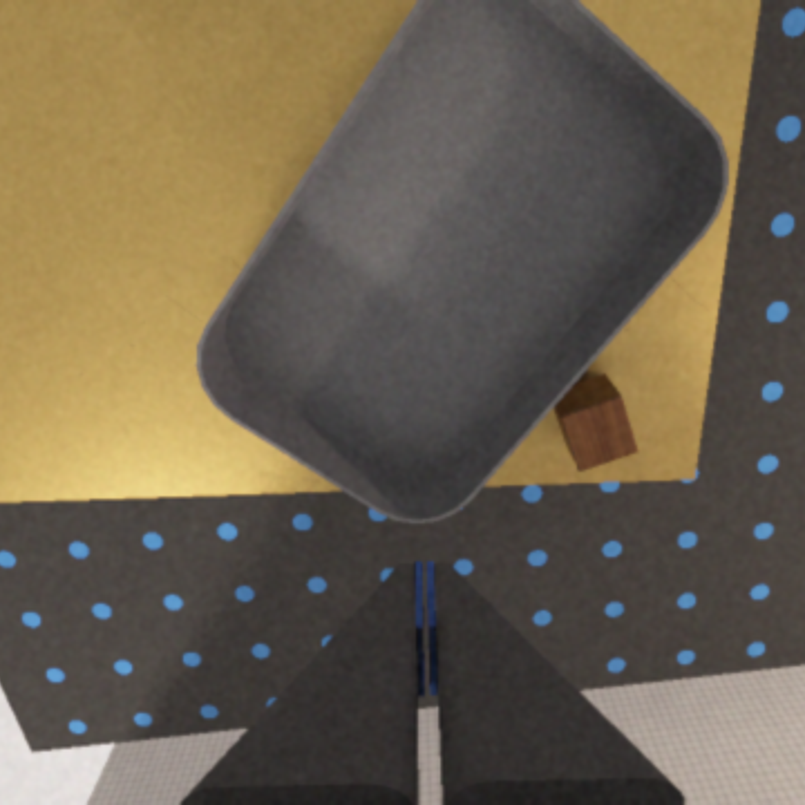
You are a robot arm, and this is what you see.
How far forward along the gripper's pointing direction does the bin at (461,251) sit relative to the gripper's fingertips (cm)? Roughly is fine. Use a full sentence.
Answer: The bin at (461,251) lies ahead of the gripper tips, along the gripper axis, by 35 cm.
Would moving the gripper 67 cm in its pointing direction leave it still before the block at (595,423)? Return a boolean.
Answer: False
Need the left-right offset of the block at (595,423) wrt the fingertips. (Unit: cm) Roughly is fine. Use a full sentence.
Answer: I need to move sideways to line up with the block at (595,423), and the move is 12 cm to the right.
L/R offset to the bin at (461,251) from the tips (cm)? Roughly is fine. Use a full sentence.
Answer: The lateral shift required before the jaws line up with the bin at (461,251) is 3 cm to the right.
In the robot's wrist image, does the tool tip move up or down to aim at point (23,119)? Use a full sentence.
Answer: In the camera picture, the jaws need to travel toward point (23,119) by going up.
